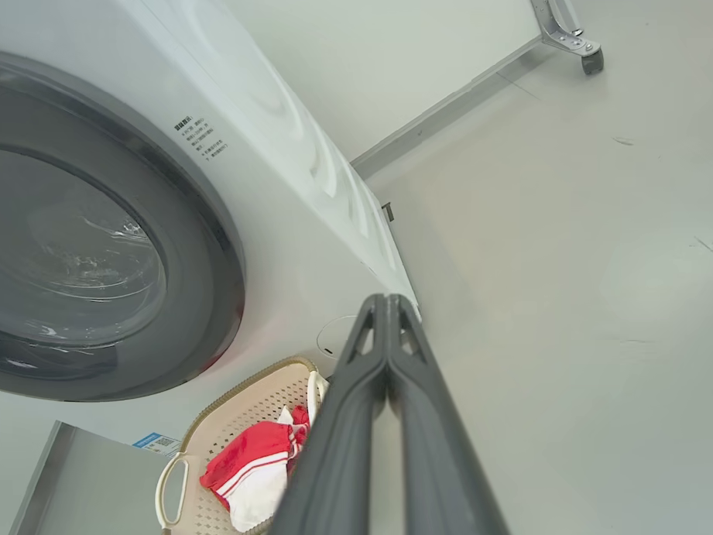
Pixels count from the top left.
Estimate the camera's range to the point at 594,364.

455 mm

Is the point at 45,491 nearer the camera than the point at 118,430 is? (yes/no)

no

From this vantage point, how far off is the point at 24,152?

374 mm

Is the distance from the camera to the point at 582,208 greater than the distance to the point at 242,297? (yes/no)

yes

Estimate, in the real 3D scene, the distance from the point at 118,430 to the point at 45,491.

733 mm

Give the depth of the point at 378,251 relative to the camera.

637 mm

